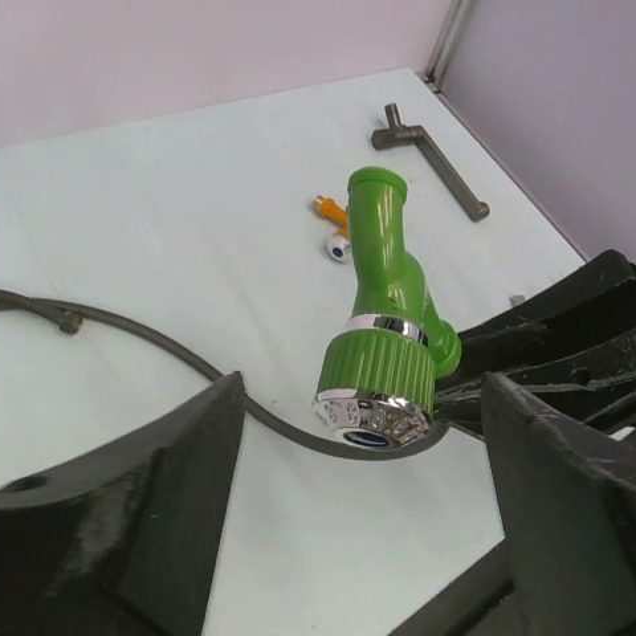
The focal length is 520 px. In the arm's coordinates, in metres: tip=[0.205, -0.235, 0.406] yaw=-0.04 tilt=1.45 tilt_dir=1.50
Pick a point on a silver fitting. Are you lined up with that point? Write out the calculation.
Silver fitting: at (371, 420)
Spot straight below the gripper: (352, 402)
Offset right in the image ≈ 0.008 m
Offset up in the image ≈ -0.002 m
Image right, in the arm's axes = (cos(yaw), sin(yaw)) = (cos(-0.04), sin(-0.04)) = (0.999, -0.040)
Image up, in the arm's axes = (-sin(yaw), cos(yaw)) = (0.040, 0.999)
Move = offset right · image right + offset up · image up = 0.008 · (0.999, -0.040) + (-0.002) · (0.040, 0.999) = (0.008, -0.002) m
New position = tip + move = (0.205, -0.235) + (0.008, -0.002) = (0.213, -0.237) m
Distance to move = √(0.008² + (-0.002)²) = 0.008 m
Lined up (within 0.02 m)? 0.008 < 0.02, so yes
